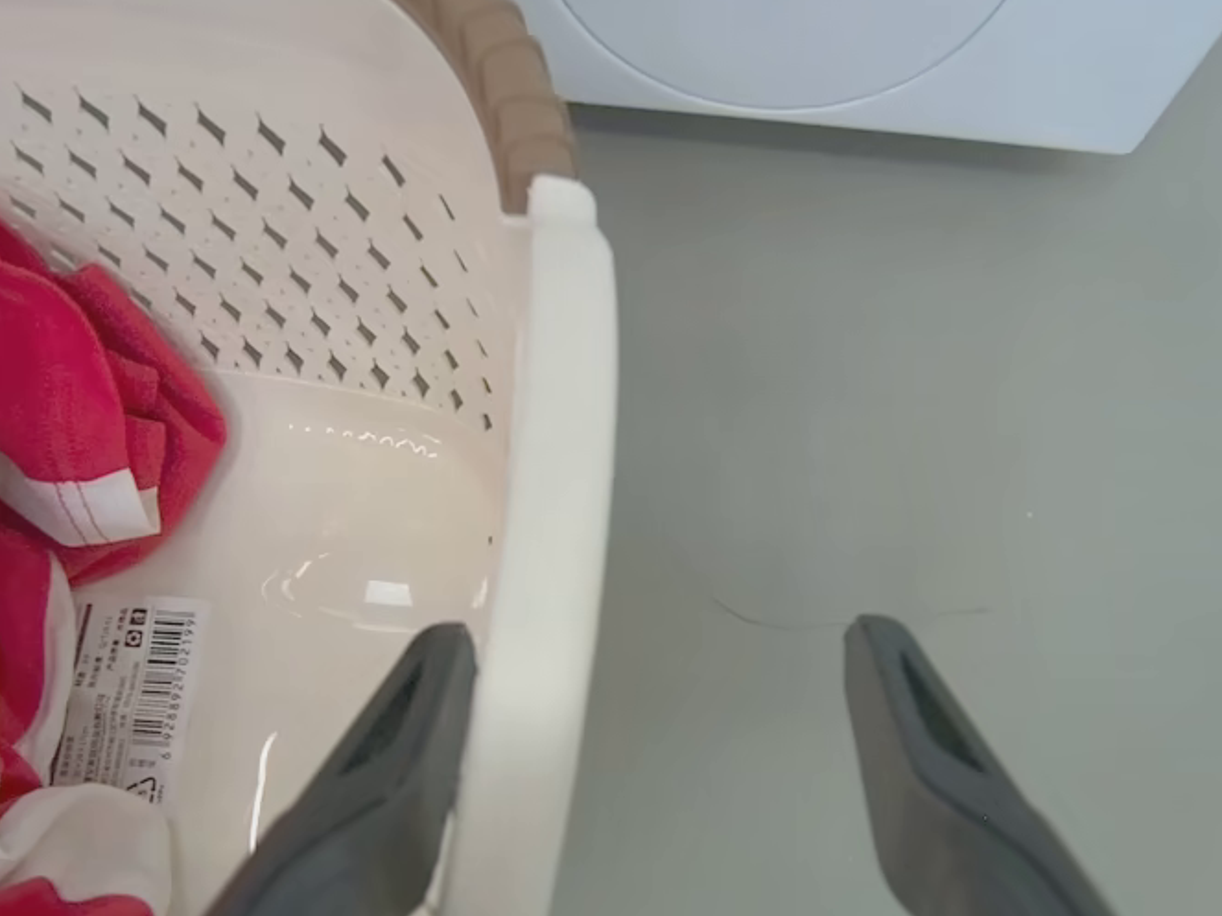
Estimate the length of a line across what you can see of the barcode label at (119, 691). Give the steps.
Actual size: about 2.6 cm
Opposite edges: (76, 683), (183, 704)
Size in pixels = sqrt((183 - 76)^2 + (704 - 683)^2) = 109 px
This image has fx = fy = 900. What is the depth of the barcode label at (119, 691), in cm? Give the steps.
Depth = focal length * actual size / size in pixels = 900 * 2.6 / 109 = 21.5 cm
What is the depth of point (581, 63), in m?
0.226
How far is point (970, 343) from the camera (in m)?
0.255
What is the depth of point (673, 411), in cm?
25.1
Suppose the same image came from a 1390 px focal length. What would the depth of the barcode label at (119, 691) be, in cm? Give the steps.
Depth = focal length * actual size / size in pixels = 1390 * 2.6 / 109 = 33.2 cm
